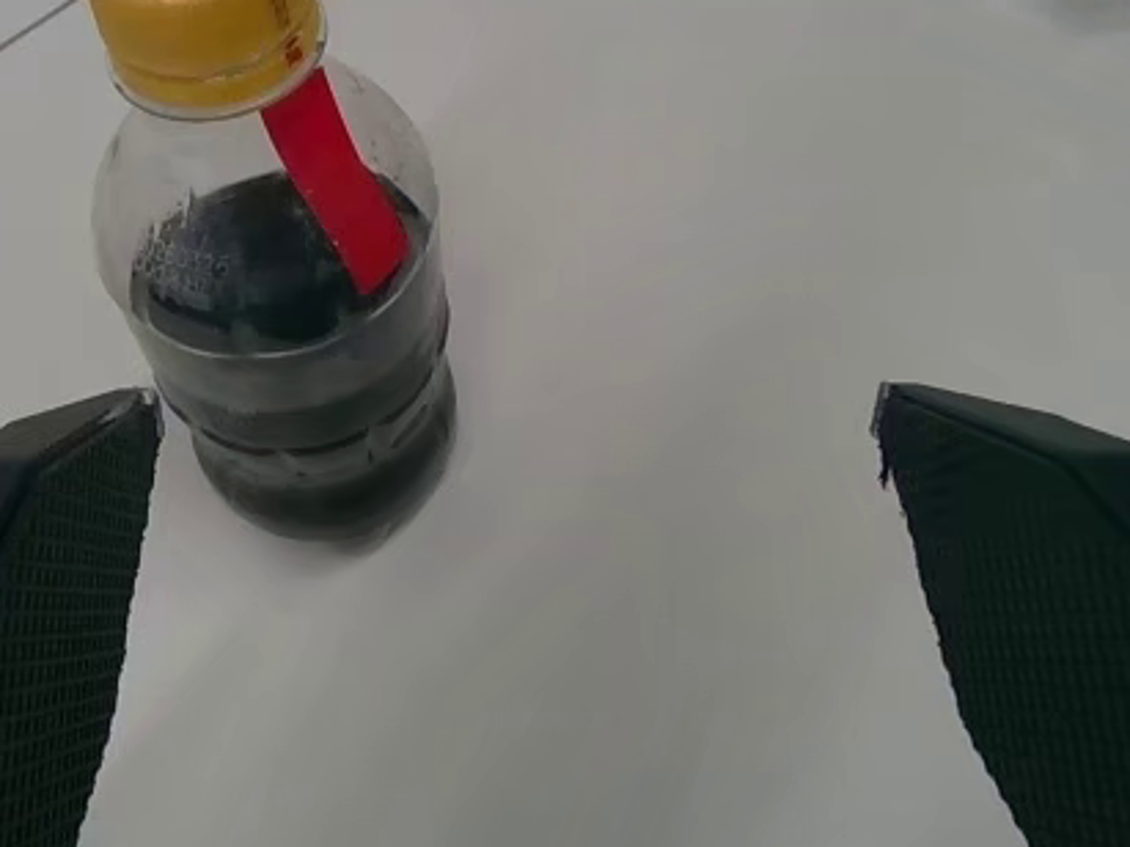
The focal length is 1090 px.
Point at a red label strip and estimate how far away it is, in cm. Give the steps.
Pixel: (345, 199)
Opposite edges: (305, 201), (366, 170)
Apparent size = √((366 - 305)² + (201 - 170)²) = 68 px
Real size ≈ 1.0 cm
Depth = focal length × real size / apparent size = 1090 × 1.0 / 68 = 16.0 cm
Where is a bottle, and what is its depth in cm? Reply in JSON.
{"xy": [265, 204], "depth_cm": 15.6}
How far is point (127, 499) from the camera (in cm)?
9.5
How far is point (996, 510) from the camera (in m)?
0.08
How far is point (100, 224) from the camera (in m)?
0.17
